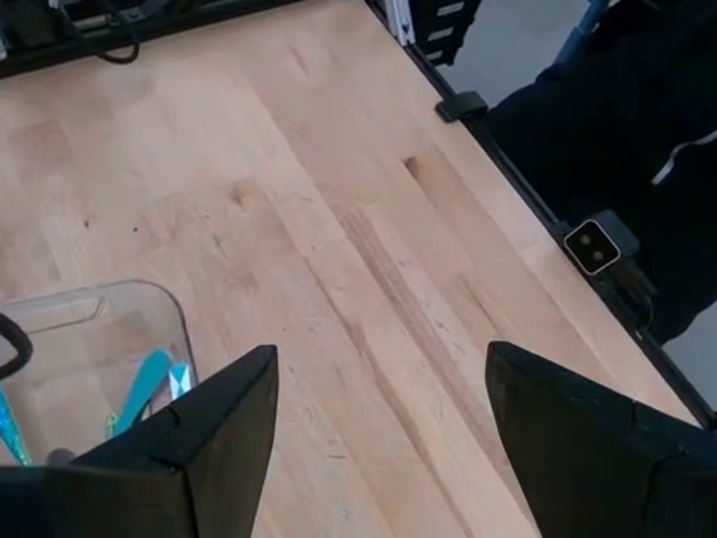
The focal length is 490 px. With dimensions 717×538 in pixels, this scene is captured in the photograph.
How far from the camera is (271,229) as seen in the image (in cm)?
43.0

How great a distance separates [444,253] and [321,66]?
0.251m

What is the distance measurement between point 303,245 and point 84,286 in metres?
0.184

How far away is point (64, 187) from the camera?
1.357ft

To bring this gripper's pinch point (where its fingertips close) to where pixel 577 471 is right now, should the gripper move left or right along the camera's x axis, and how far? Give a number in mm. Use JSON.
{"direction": "right", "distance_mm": 29}

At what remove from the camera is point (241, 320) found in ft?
1.279

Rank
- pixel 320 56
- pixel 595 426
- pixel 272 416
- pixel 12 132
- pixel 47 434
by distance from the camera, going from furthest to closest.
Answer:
1. pixel 320 56
2. pixel 12 132
3. pixel 47 434
4. pixel 272 416
5. pixel 595 426

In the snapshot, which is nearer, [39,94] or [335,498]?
[335,498]

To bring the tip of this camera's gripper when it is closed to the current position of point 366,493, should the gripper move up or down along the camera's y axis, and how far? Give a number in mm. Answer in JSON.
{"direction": "down", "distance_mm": 143}

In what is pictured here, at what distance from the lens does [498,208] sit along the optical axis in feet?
1.582

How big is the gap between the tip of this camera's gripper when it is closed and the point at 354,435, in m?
0.277

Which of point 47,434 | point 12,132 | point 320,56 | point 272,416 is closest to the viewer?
point 272,416

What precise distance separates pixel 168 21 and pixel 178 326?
337 mm

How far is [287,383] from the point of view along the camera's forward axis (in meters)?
0.374

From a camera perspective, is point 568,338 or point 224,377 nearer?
point 224,377

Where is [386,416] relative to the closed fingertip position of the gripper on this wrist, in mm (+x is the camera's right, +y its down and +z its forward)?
(17, 94, 266)

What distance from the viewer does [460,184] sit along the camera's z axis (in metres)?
0.488

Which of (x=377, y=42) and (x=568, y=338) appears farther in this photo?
(x=377, y=42)

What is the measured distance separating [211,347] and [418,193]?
24.2cm

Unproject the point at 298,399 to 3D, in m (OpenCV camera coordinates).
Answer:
(-0.047, 0.101, 0.370)

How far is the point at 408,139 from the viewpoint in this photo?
50.3cm

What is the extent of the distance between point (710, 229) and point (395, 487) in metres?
0.625

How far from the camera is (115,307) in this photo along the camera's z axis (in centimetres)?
37.5

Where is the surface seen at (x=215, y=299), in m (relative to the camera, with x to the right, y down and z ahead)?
(-0.118, 0.025, 0.394)

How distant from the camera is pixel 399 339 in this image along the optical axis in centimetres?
40.5

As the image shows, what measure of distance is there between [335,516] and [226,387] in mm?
301

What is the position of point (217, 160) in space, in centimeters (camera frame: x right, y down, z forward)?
(-13.4, -10.2, 45.2)
